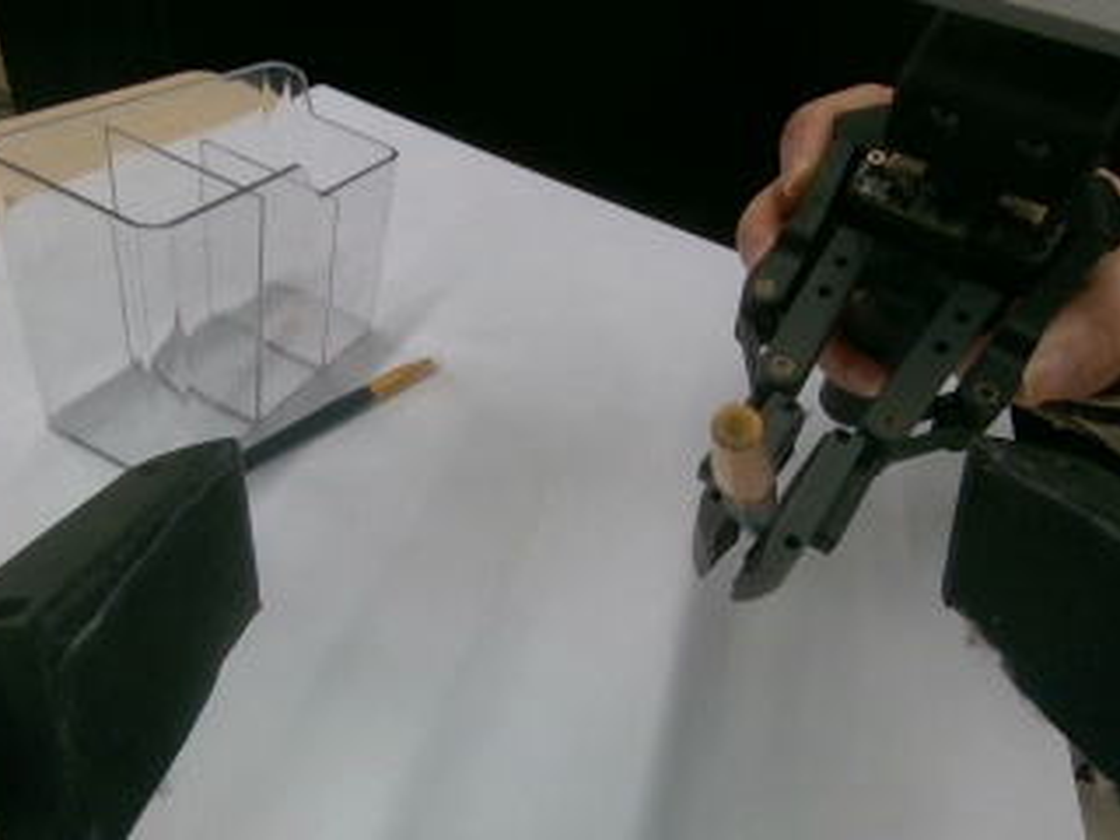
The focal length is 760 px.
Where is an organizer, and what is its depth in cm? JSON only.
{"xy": [239, 306], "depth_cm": 24.0}
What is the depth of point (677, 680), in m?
0.25
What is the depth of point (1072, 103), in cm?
14.3
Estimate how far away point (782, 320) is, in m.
0.18
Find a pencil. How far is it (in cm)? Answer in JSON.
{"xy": [397, 376], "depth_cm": 32.0}
